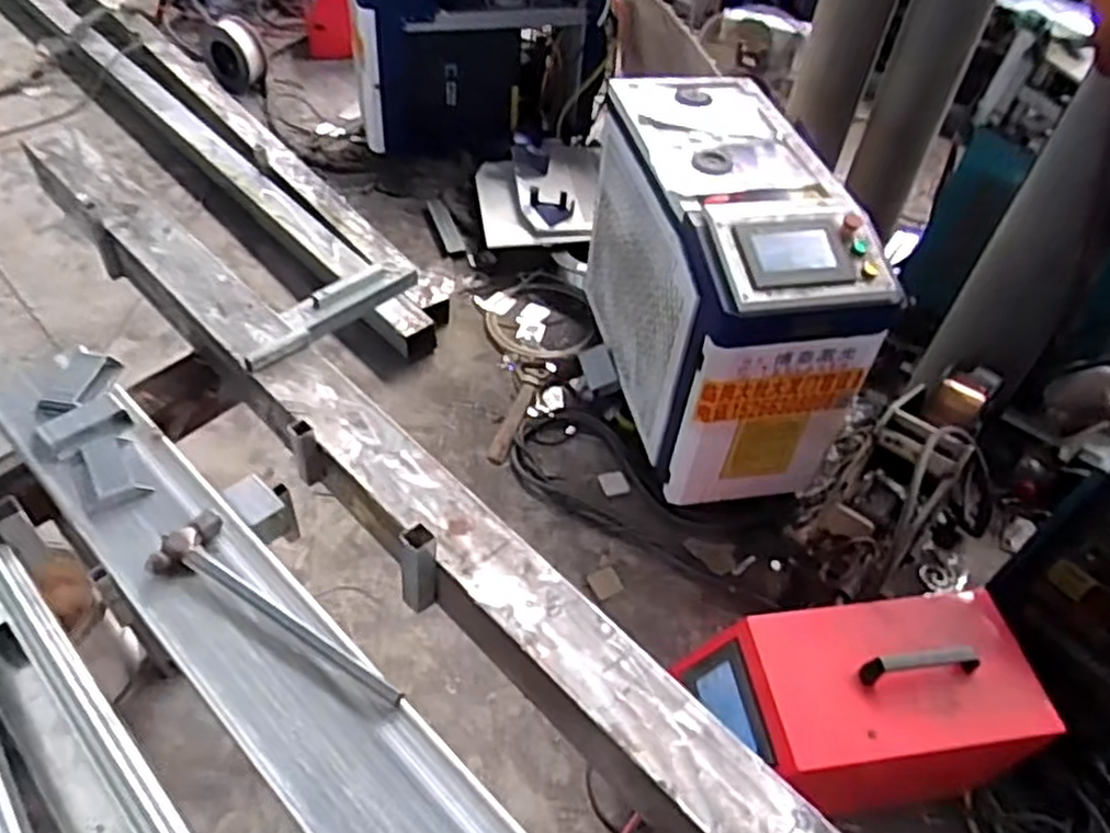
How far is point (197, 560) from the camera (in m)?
0.83
